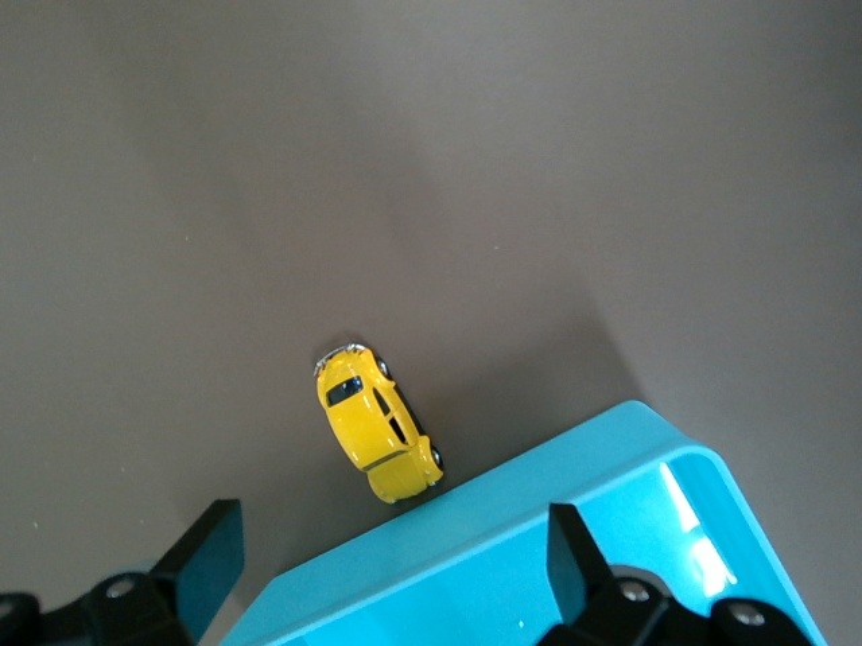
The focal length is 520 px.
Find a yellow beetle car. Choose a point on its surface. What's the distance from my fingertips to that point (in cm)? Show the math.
Where the fingertips would meet: pixel (400, 514), depth ≈ 16.4 cm
Yellow beetle car: pixel (381, 436), depth ≈ 31.9 cm
Forward = object depth - fingertip depth = 31.9 - 16.4 = 15.5 cm
Right of the fingertips ≈ -2.1 cm
Down from the fingertips ≈ 0.8 cm
Straight-line distance = √(forward² + right² + down²) = √(15.5² + (-2.1)² + 0.8²) = 15.7 cm
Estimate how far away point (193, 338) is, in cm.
35.5
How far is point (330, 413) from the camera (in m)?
0.322
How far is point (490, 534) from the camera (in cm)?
25.4
